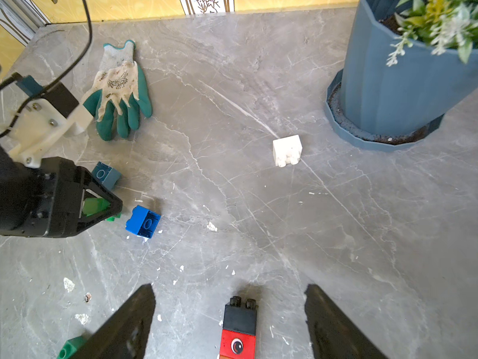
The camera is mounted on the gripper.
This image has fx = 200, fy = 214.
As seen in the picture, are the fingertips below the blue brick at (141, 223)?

yes

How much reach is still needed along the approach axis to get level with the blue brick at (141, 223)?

0.138 m

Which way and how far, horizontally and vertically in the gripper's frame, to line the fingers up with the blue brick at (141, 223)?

left by 0.105 m; down by 0.068 m

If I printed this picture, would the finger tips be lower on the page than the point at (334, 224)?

yes

